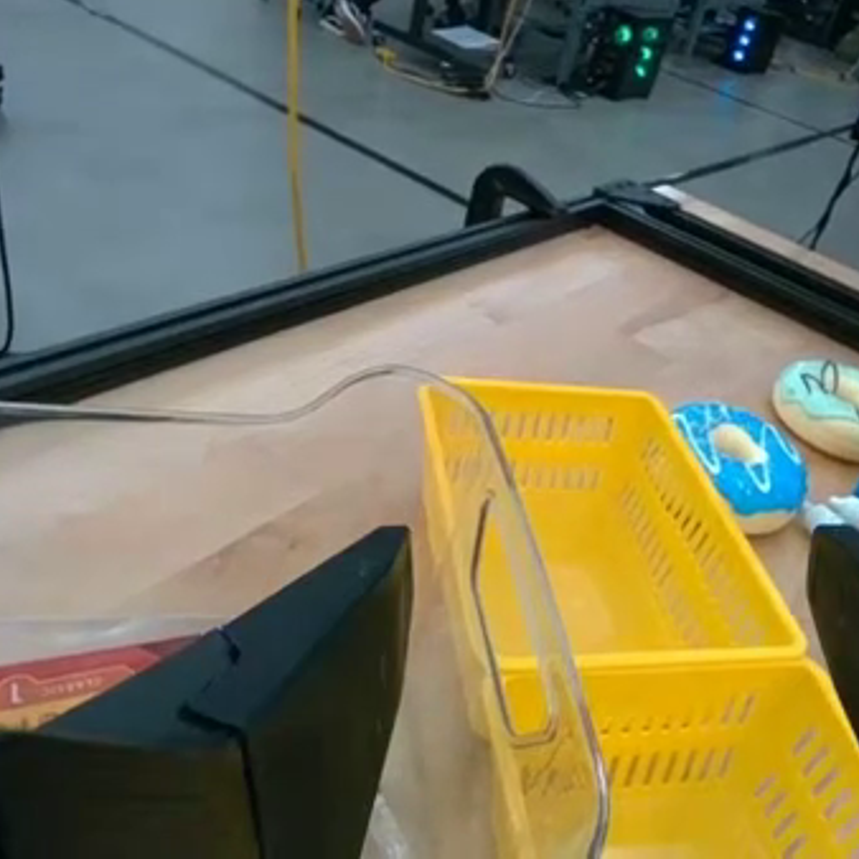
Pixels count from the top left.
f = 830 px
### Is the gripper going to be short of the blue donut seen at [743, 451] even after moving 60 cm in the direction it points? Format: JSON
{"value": false}

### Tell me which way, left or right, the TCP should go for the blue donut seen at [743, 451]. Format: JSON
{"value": "right"}

